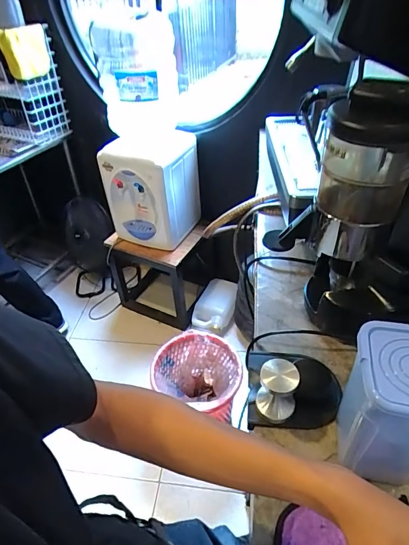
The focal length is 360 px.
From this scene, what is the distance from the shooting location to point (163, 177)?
133.2cm

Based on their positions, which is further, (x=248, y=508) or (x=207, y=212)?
(x=207, y=212)

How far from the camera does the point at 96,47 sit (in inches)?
44.42

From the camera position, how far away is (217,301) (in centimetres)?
186.6

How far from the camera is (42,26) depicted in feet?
4.503

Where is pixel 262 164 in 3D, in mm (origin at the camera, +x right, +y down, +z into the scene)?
(218, -409, 1362)

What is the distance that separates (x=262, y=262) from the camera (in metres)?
0.788

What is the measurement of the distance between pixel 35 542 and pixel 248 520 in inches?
47.74

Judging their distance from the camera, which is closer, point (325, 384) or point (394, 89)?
point (394, 89)

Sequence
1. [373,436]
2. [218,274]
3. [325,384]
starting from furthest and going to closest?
[218,274]
[325,384]
[373,436]

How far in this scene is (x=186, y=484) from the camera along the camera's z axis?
1317 mm

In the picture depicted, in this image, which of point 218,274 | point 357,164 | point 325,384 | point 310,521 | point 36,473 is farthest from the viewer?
point 218,274

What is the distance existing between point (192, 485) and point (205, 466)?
1.164 m

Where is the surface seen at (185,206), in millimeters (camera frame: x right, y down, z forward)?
(-85, -293, 1601)

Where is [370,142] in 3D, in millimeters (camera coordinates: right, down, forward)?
(193, -152, 419)

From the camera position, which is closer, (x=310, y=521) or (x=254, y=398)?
(x=310, y=521)

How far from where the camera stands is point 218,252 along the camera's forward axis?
171.7cm

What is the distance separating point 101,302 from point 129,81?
1.193 meters

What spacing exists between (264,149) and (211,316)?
84.7 cm

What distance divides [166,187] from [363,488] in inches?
49.14

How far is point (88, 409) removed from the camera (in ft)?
1.107

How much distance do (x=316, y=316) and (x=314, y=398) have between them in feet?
0.531

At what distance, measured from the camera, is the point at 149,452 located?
344mm
